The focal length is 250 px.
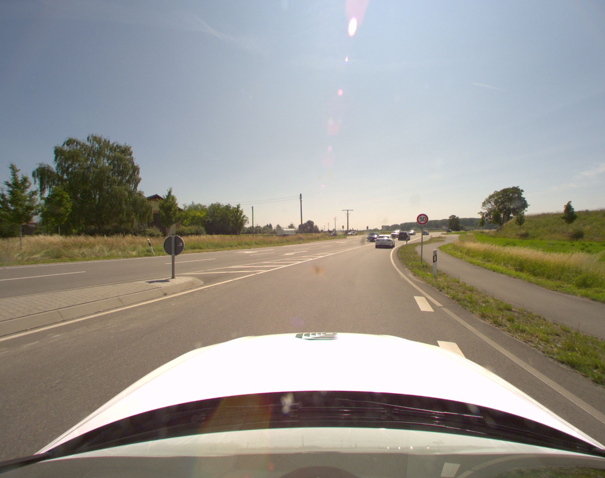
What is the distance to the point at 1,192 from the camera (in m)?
16.5

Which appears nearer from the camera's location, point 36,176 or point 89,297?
point 89,297

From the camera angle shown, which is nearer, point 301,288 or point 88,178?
point 301,288

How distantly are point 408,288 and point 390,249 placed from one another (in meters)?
18.1

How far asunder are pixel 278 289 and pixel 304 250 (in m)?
15.7

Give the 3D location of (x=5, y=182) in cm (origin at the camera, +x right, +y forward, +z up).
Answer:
(-1851, 1673, 348)

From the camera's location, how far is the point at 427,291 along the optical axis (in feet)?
23.1

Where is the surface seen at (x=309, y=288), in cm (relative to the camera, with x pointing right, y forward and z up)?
(22, 721, -139)

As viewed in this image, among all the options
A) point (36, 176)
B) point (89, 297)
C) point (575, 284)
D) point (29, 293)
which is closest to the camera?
point (89, 297)

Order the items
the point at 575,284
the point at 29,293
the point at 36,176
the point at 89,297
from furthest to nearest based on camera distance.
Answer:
the point at 36,176
the point at 575,284
the point at 29,293
the point at 89,297

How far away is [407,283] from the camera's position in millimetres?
8079

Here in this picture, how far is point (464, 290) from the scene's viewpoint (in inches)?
284

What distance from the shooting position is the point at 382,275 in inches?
382

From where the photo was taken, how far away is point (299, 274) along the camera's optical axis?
383 inches

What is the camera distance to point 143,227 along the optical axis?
45.9m

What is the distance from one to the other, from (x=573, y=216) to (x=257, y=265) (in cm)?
5883

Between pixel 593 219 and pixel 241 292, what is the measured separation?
64.0 meters

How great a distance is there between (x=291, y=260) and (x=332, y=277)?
559cm

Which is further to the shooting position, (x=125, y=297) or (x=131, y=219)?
(x=131, y=219)

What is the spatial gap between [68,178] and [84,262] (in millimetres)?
31393

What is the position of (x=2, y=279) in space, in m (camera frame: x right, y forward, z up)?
(-9.36, 8.40, -1.26)

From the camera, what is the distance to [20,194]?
16.8 metres

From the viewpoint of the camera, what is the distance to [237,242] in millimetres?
28033
